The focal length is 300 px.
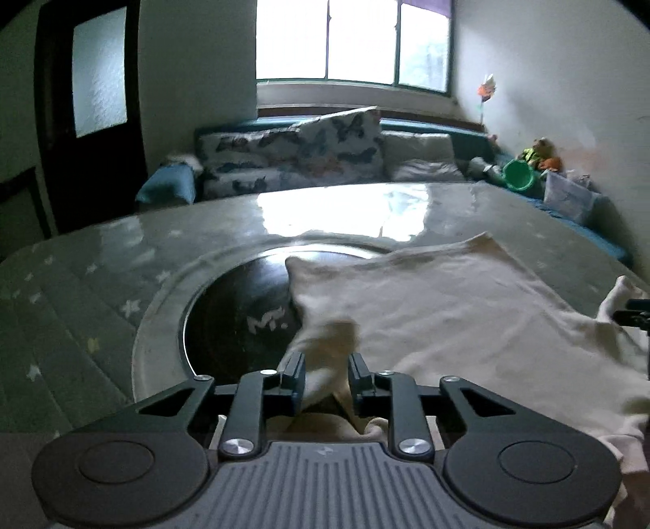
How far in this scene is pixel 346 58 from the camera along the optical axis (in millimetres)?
2191

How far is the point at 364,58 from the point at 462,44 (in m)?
1.105

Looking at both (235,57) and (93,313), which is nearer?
(93,313)

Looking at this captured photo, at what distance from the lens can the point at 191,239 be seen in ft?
1.255

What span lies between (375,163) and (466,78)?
1763mm

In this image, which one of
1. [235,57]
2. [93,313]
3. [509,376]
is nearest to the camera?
[509,376]

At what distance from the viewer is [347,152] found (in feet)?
5.682

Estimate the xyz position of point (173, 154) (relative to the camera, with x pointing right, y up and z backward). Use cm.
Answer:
(-94.7, 81.4, -156.5)

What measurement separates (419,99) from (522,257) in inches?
110.80

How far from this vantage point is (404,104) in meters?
2.445

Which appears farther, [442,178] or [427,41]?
[427,41]

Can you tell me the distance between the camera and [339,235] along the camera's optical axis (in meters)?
0.393

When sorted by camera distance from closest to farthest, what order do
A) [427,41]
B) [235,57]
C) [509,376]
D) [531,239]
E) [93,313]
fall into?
[509,376] → [93,313] → [531,239] → [235,57] → [427,41]

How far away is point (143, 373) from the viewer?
0.199 metres

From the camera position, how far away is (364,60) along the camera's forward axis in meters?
2.236

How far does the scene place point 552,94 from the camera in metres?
1.461

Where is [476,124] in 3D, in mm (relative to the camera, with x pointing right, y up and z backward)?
(1411, 1528, -2300)

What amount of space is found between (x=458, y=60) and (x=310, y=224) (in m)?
3.229

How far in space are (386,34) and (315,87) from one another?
98.3cm

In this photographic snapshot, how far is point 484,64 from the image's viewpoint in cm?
197.6

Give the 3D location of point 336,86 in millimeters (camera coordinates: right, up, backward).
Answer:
(86, 1742, -2216)

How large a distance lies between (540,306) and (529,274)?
59mm

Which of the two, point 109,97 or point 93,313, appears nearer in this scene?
point 93,313
